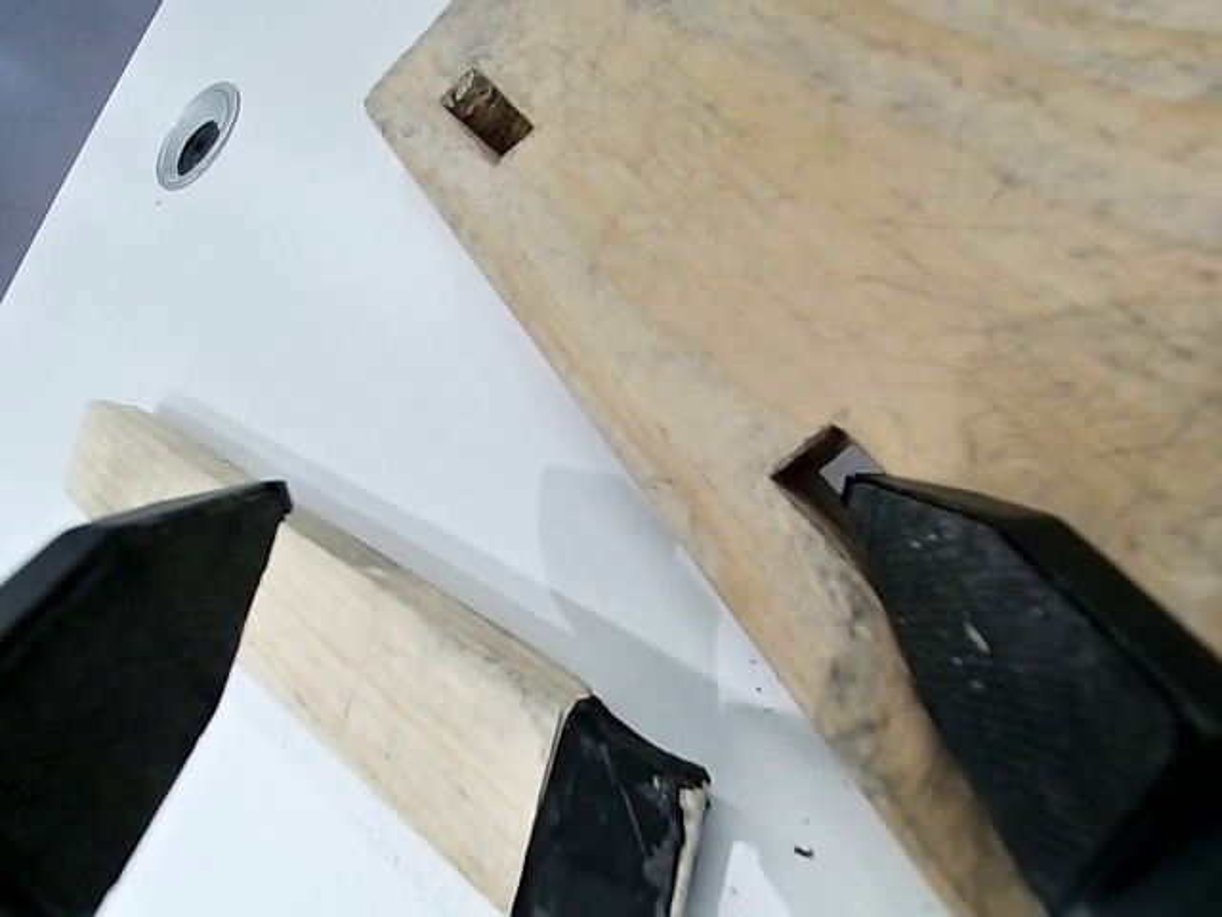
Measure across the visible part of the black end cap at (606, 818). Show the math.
Actual size ≈ 2.9 cm
Opposite edges: (537, 802), (698, 841)
Apparent size = √((698 - 537)² + (841 - 802)²) = 166 px
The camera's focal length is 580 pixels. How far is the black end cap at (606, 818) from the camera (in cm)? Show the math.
Distance = focal length · actual size / apparent size = 580 · 2.9 / 166 = 10.1 cm
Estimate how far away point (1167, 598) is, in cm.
6.9
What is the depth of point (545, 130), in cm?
12.8
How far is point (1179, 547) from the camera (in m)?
0.068
